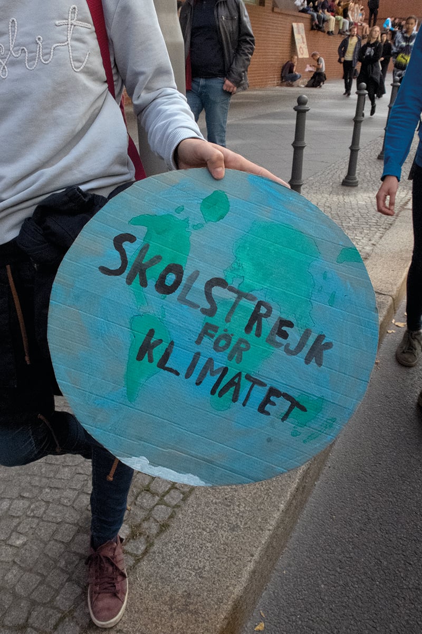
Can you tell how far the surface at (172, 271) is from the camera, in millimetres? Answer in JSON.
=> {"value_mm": 1506}
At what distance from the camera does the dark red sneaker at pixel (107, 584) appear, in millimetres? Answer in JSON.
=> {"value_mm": 1740}
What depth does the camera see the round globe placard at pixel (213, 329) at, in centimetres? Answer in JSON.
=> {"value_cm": 150.3}
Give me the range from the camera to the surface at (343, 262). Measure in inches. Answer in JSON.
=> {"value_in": 60.2}
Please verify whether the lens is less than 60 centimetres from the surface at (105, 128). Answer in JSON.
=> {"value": false}
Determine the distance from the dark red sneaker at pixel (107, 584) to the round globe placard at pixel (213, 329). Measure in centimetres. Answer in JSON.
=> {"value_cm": 63.9}
